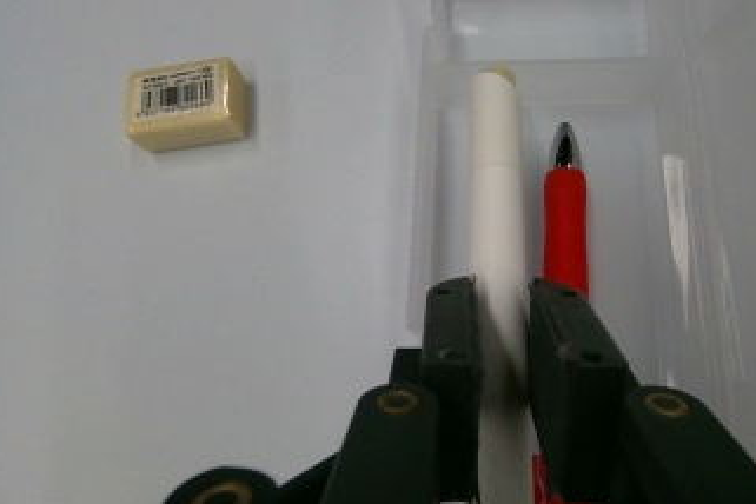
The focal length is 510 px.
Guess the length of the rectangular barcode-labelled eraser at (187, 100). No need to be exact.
0.03 m
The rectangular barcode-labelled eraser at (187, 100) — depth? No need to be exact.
0.15 m
